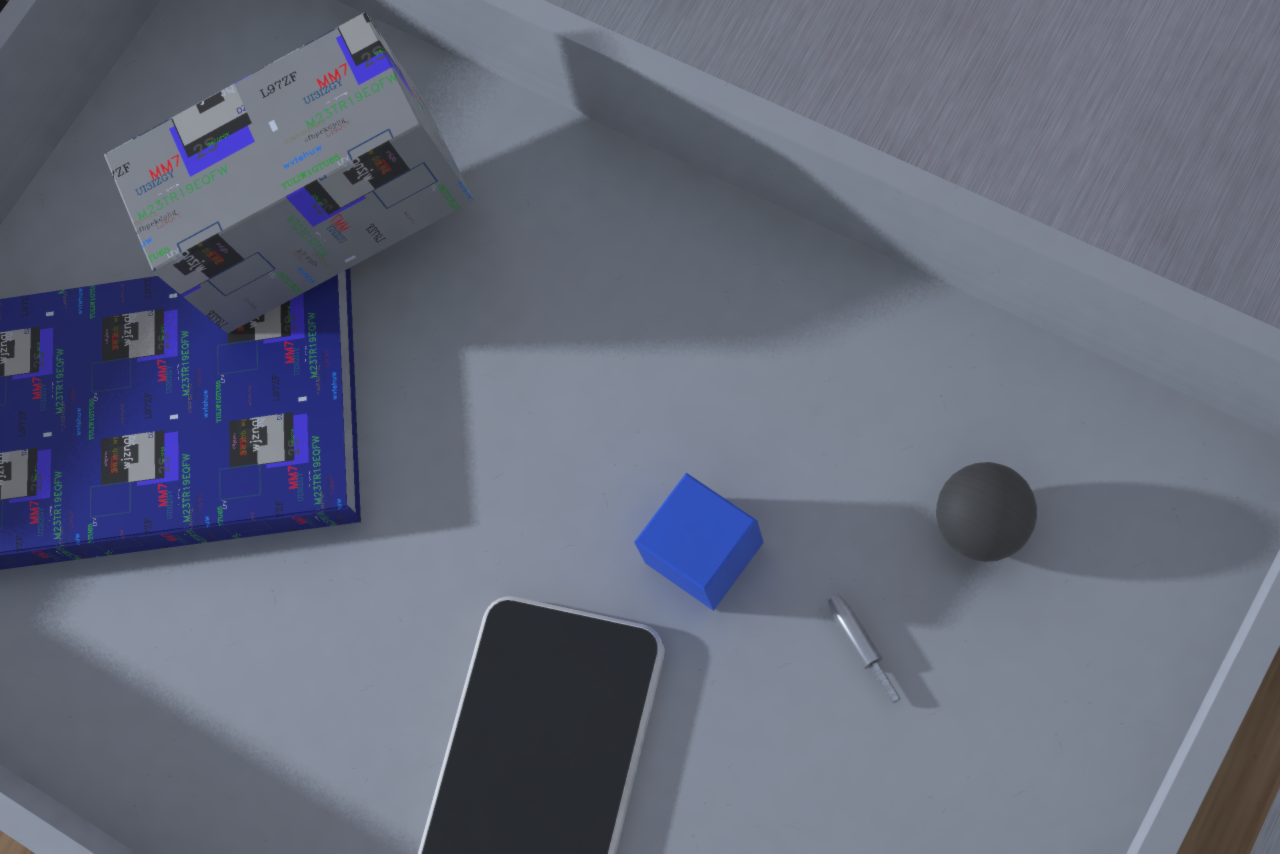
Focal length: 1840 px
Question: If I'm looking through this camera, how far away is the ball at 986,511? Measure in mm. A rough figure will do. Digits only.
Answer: 718

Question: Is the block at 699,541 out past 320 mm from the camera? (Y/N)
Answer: Y

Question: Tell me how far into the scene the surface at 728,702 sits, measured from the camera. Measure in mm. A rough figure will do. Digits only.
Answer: 747

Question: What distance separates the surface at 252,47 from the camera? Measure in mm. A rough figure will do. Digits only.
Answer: 883

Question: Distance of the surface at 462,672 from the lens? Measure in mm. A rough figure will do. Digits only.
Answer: 767

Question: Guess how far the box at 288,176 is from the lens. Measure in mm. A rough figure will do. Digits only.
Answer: 739

